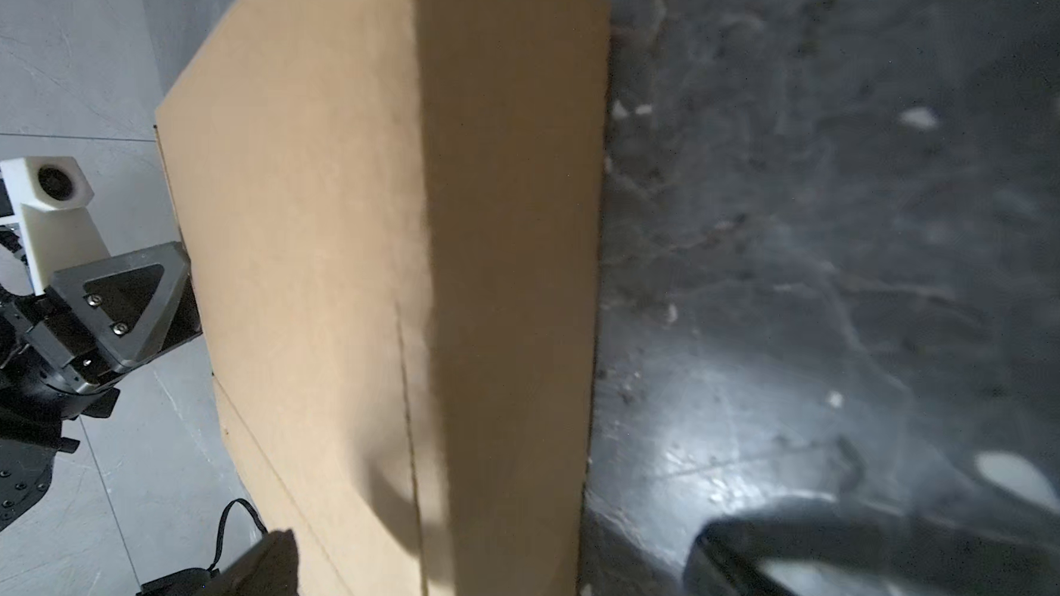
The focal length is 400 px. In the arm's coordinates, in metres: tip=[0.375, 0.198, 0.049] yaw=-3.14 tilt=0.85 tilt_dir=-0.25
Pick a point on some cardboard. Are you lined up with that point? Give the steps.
Cardboard: at (314, 275)
Spot straight below the gripper: (488, 552)
Gap right in the picture ≈ -0.042 m
Gap up in the picture ≈ 0.058 m
Picture right, in the arm's axes = (cos(yaw), sin(yaw)) = (cos(-3.14), sin(-3.14)) = (-1.000, -0.002)
Picture up, in the arm's axes = (-sin(yaw), cos(yaw)) = (0.002, -1.000)
Move = gap right × picture right + gap up × picture up = -0.042 × (-1.000, -0.002) + 0.058 × (0.002, -1.000) = (0.042, -0.058) m
New position = tip + move = (0.375, 0.198) + (0.042, -0.058) = (0.417, 0.140) m
Distance to move = √(0.042² + (-0.058)²) = 0.072 m
Lined up (within 0.02 m)? 0.072 ≥ 0.02, so no
